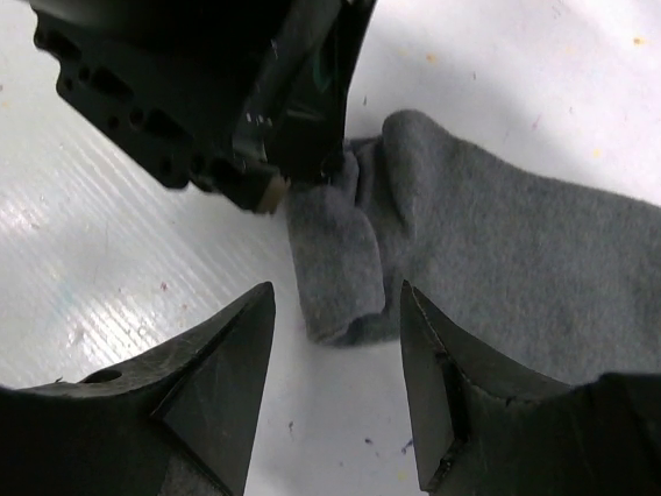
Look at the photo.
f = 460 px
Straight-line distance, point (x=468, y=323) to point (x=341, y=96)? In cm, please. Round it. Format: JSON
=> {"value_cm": 10}
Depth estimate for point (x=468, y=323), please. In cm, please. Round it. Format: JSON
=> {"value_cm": 19}
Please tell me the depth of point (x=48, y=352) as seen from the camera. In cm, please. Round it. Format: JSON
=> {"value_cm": 18}
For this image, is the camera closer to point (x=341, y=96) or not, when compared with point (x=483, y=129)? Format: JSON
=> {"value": true}
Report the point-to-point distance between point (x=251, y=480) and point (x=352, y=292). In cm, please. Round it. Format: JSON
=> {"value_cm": 8}
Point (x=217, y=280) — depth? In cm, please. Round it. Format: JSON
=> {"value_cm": 19}
